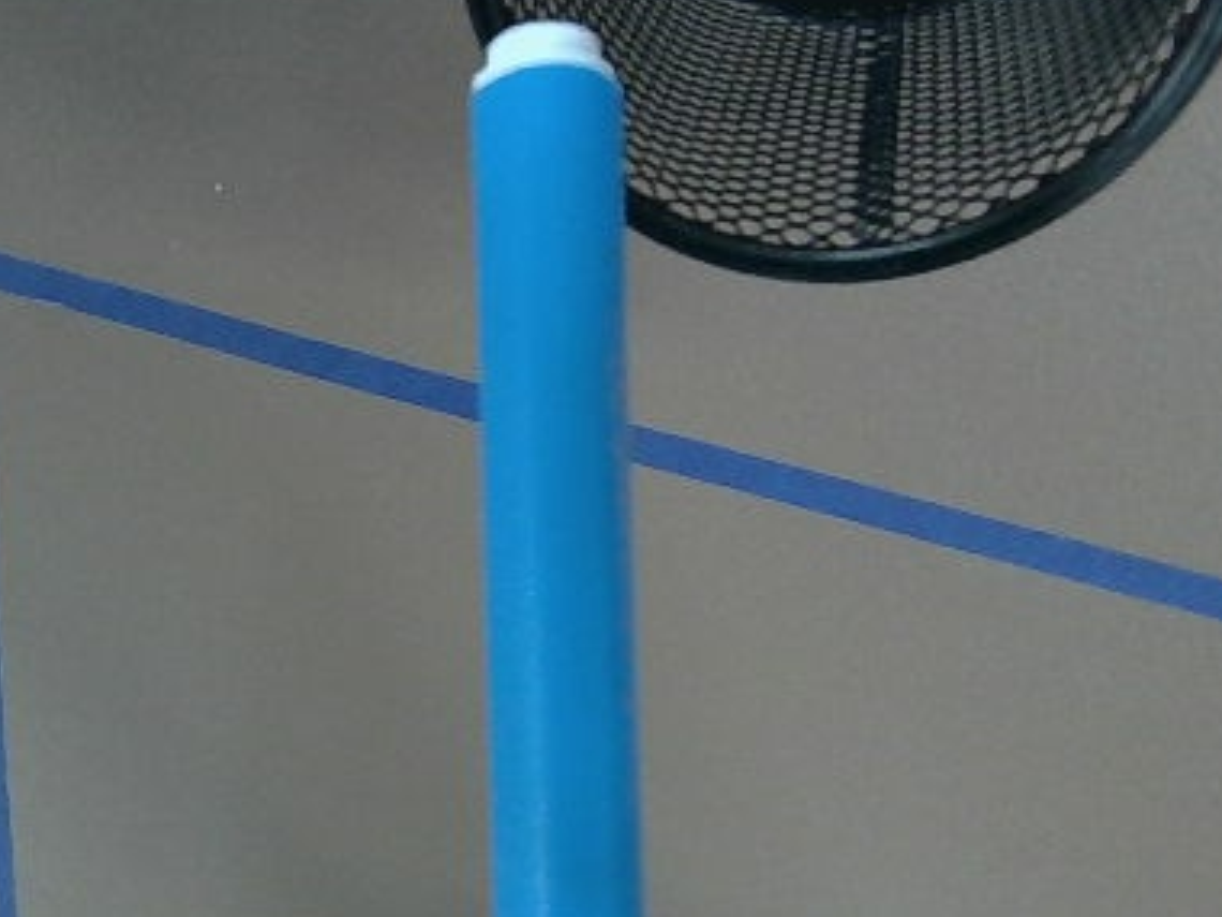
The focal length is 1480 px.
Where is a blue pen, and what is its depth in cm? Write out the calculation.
Position in the image: (561, 651)
Edges: (487, 659), (635, 655)
Size in pixels = √((635 - 487)² + (659 - 655)²) = 148 px
True size ≈ 1.4 cm
Distance = focal length · true size / size in pixels = 1480 · 1.4 / 148 = 14.0 cm
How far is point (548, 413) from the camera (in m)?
0.137
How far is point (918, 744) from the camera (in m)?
0.359
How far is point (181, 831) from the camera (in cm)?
45.5
